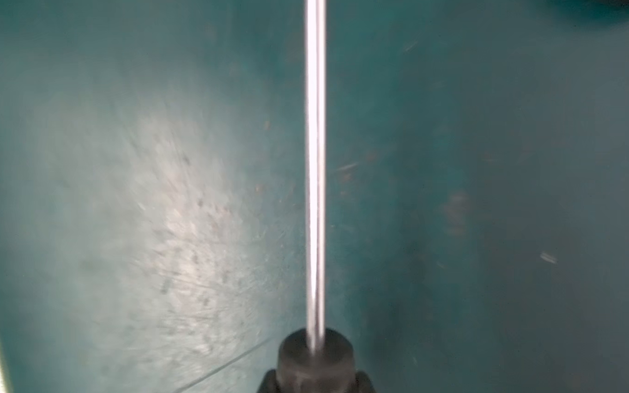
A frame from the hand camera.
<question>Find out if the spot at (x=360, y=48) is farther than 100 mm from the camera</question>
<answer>Yes</answer>
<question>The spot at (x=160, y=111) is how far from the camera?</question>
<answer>176 mm</answer>
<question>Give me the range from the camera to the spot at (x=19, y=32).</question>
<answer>173 mm</answer>
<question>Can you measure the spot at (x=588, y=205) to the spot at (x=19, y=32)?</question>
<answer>343 mm</answer>
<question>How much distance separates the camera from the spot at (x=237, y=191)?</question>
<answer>178 mm</answer>
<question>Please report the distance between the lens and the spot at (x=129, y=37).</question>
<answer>177 mm</answer>
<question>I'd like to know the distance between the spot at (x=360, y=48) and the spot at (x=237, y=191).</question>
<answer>106 mm</answer>
